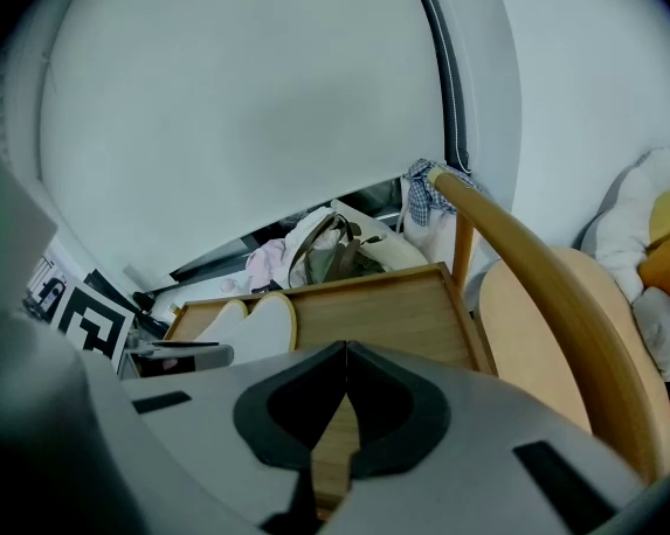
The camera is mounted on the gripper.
### Find which of point <499, 167> and point <256, 162> lies farther from the camera.
Of the pair point <499, 167> and point <256, 162>, the one farther out is point <256, 162>.

### Taking point <485, 361> as the closer one, how much farther is point <343, 284>?
Point <343, 284> is farther from the camera than point <485, 361> by 153 mm.

### depth from camera for point <297, 138>
The distance between the lens and point <297, 138> is 459 mm.

### Point <336, 241> — depth?
From the lens, point <336, 241> is about 529 mm away.

### If I'm looking through this camera, how far away is point <332, 188>?
Judging by eye, point <332, 188> is 586 mm from the camera.

